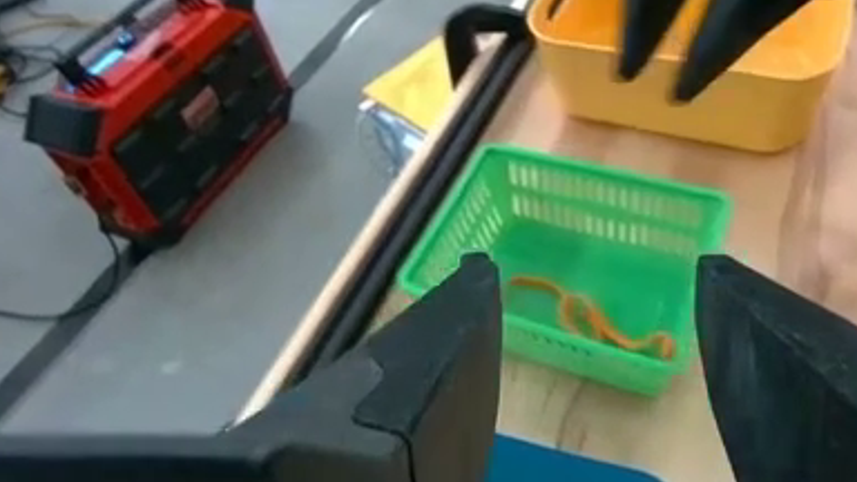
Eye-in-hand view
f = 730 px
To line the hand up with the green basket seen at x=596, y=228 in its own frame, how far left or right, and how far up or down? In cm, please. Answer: 2.6 cm to the right and 13.5 cm down
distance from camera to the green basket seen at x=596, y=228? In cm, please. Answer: 44.0 cm
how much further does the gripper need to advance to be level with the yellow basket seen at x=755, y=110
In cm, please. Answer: 33.6 cm
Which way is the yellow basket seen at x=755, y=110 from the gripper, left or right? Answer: Right
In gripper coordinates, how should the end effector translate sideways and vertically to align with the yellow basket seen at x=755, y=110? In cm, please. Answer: 12.5 cm to the right and 7.0 cm down
